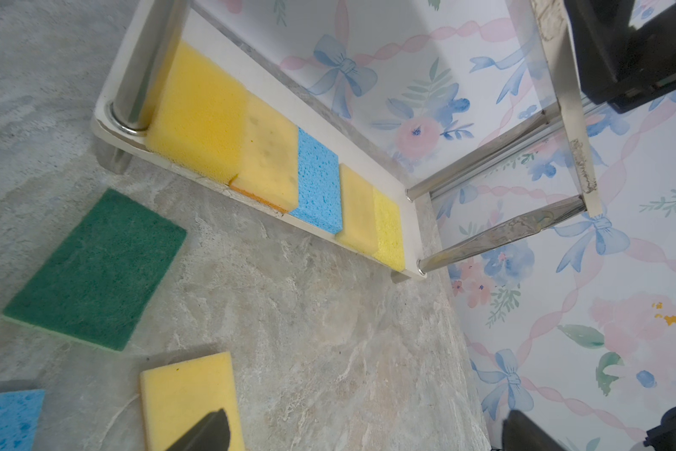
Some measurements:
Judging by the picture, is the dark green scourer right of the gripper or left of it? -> Left
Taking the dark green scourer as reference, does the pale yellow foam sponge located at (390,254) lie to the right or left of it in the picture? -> Right
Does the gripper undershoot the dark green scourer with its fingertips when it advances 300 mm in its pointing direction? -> No
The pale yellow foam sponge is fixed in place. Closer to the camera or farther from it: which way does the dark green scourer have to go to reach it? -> Farther
